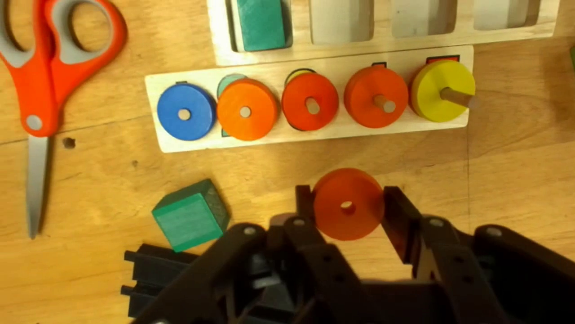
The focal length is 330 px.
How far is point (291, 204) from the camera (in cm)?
26.1
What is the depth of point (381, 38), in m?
0.21
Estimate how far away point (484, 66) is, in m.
0.23
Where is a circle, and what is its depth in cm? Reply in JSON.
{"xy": [348, 206], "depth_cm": 17.2}
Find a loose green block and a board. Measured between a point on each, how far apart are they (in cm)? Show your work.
Loose green block: pixel (191, 220), depth ≈ 23.4 cm
Board: pixel (204, 81), depth ≈ 21.8 cm
Gap across the image ≈ 9.6 cm
Depth gap = 23.4 - 21.8 = 1.6 cm
Straight-line distance = √(gap across the image² + depth gap²) = √(9.6² + 1.6²) = 9.7 cm
